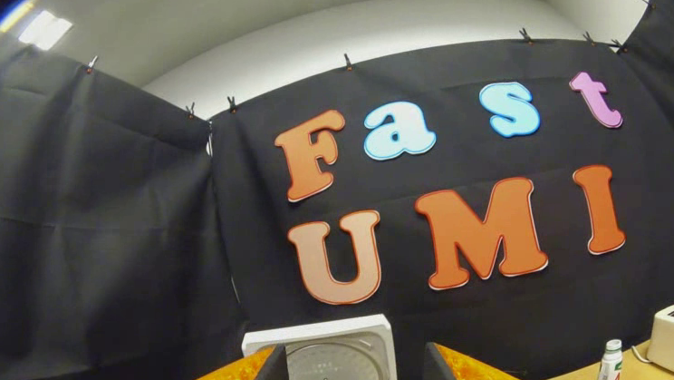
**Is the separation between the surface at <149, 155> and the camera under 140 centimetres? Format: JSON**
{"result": true}

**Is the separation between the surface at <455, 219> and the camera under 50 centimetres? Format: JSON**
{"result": false}

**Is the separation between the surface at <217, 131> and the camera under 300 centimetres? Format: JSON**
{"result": true}

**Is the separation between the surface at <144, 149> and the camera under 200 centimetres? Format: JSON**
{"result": true}

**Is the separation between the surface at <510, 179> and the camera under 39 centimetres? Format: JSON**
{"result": false}

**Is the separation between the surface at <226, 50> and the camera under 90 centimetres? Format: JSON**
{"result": false}

